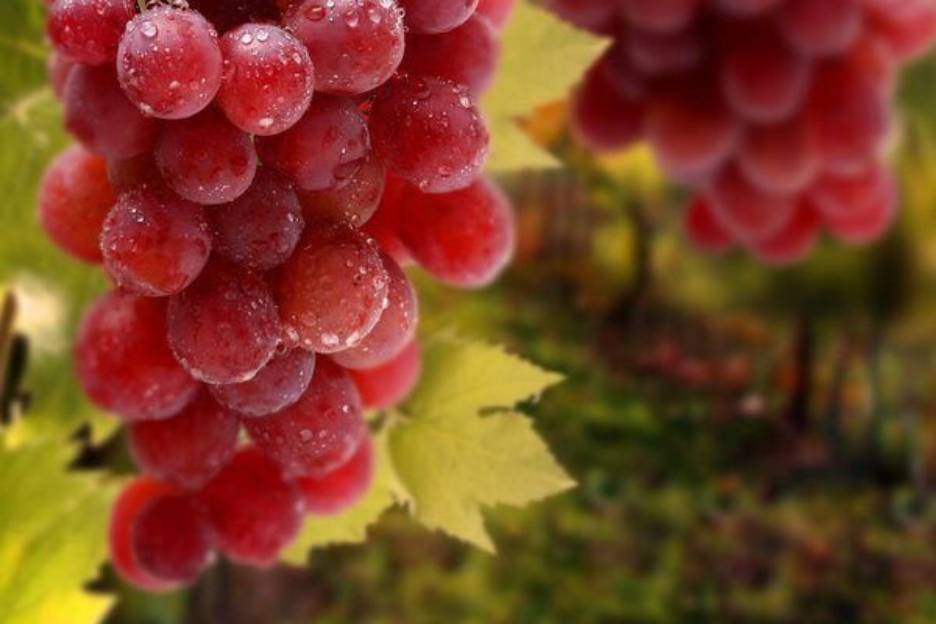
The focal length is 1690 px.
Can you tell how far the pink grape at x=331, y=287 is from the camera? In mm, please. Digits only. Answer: 281
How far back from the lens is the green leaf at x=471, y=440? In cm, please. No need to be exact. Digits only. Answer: 36
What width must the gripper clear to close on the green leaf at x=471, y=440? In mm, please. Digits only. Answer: 42
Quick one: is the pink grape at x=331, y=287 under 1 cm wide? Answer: No.
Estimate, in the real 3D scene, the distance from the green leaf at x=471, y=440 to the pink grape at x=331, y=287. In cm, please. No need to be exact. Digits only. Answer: 9
